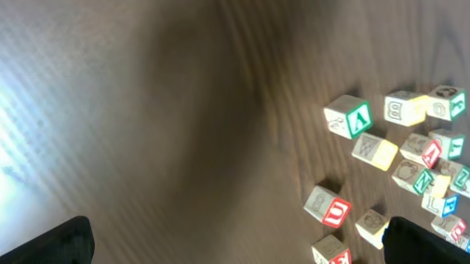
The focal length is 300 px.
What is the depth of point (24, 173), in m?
0.211
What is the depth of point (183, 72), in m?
0.238
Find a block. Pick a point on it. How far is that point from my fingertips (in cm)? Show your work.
Where the fingertips would meet: at (232, 234), depth ~ 9.5 cm
Block: at (348, 116), depth ~ 28.6 cm
Forward = object depth - fingertip depth = 28.6 - 9.5 = 19.1 cm
Right of the fingertips ~ 10.8 cm
Down from the fingertips ~ -4.5 cm
Total distance = sqrt(forward**2 + right**2 + down**2) = sqrt(19.1**2 + 10.8**2 + (-4.5)**2) = 22.4 cm
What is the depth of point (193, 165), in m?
0.264
